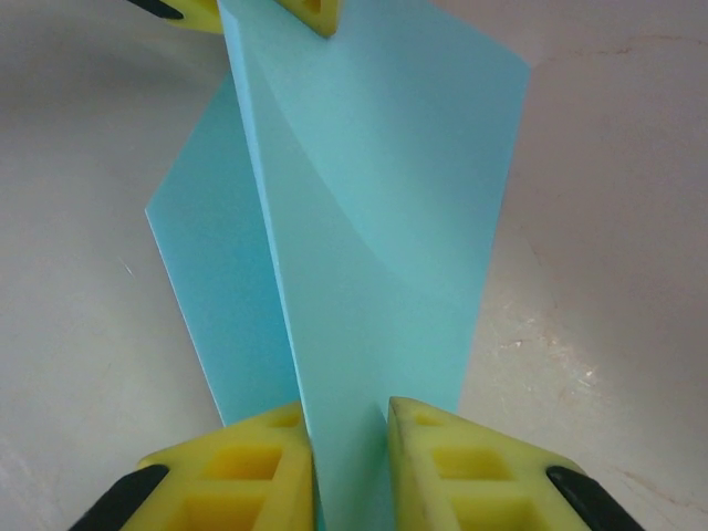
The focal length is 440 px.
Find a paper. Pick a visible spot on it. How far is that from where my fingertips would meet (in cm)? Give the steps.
Where the fingertips would meet: at (358, 420), depth ≈ 9.4 cm
Paper: at (205, 216), depth ≈ 12.4 cm
Forward = object depth − fingertip depth = 12.4 − 9.4 = 3.0 cm
Right of the fingertips ≈ -4.3 cm
Down from the fingertips ≈ -4.8 cm
Total distance = √(forward² + right² + down²) = √(3.0² + (-4.3)² + (-4.8)²) = 7.1 cm
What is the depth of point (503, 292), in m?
0.126
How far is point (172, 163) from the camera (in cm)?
13.2
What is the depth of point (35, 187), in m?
0.126
